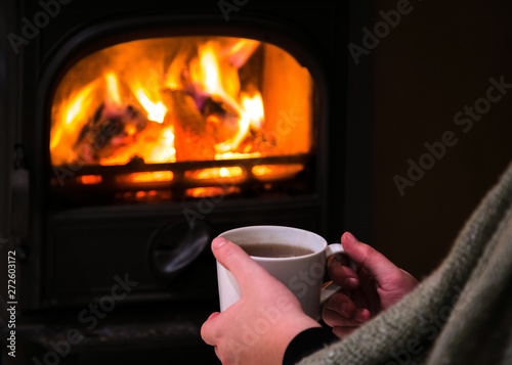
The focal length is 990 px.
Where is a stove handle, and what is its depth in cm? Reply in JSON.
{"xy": [177, 247], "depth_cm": 136.6}
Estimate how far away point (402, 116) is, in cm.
143.8
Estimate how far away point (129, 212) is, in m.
1.35
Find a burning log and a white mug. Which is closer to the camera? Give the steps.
Burning log: at (108, 132), depth: about 134.6 cm
White mug: at (285, 267), depth: about 91.8 cm
Compare the depths: 91.8 < 134.6
Closer: white mug
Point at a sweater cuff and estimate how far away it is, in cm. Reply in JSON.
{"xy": [307, 344], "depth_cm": 85.8}
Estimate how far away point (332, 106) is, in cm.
137.0
